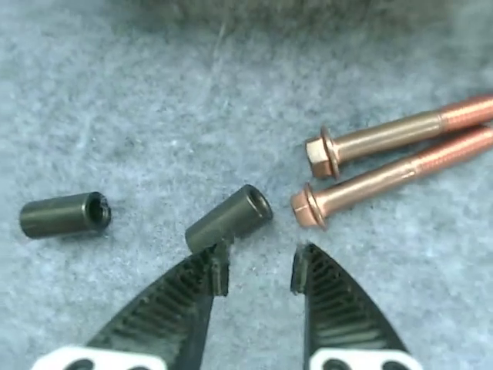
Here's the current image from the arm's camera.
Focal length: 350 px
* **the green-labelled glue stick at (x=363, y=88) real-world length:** no green-labelled glue stick in this image
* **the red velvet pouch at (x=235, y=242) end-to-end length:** red velvet pouch not found
